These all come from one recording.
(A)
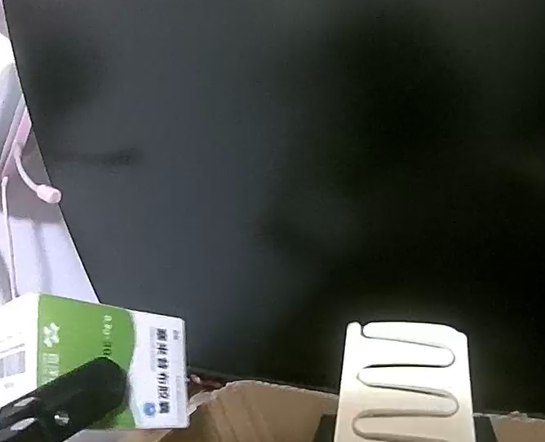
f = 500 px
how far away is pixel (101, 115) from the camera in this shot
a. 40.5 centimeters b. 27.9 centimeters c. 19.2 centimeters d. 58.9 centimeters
b
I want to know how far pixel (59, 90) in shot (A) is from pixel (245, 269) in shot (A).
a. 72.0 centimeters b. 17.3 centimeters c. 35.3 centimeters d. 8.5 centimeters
b
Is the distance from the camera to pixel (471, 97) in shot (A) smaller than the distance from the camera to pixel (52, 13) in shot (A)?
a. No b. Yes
b
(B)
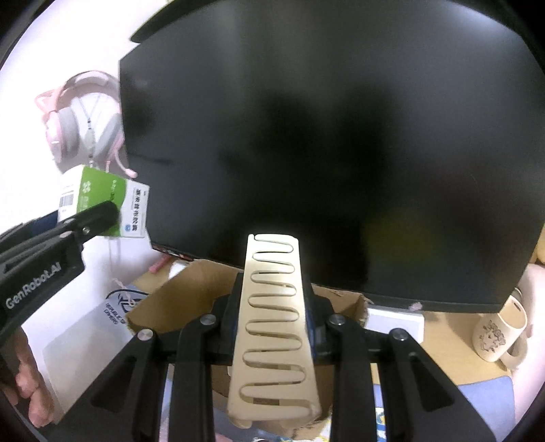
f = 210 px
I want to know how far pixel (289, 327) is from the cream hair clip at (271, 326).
0.8 centimeters
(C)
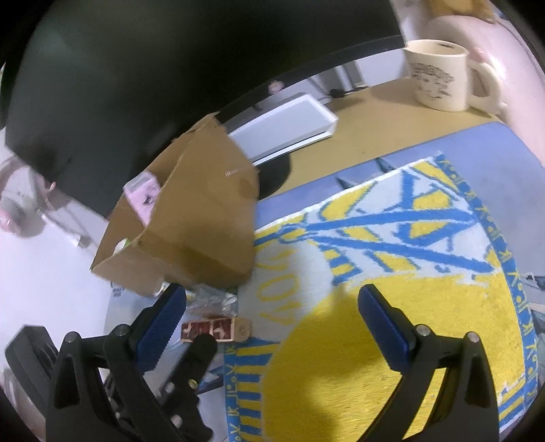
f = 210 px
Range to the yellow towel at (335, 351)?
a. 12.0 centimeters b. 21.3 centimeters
a
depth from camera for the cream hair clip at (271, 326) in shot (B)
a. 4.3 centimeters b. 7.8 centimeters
b
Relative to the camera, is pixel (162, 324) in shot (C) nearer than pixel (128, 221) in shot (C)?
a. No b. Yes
b
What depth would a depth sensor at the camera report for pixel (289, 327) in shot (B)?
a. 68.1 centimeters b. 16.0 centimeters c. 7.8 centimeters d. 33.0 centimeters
c
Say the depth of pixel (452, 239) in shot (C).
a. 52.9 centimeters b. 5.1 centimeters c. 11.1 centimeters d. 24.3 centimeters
c
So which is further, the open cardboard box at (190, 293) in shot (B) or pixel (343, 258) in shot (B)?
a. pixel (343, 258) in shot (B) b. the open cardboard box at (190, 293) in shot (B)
b
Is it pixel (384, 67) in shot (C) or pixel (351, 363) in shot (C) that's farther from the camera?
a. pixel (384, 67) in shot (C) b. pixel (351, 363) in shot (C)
a
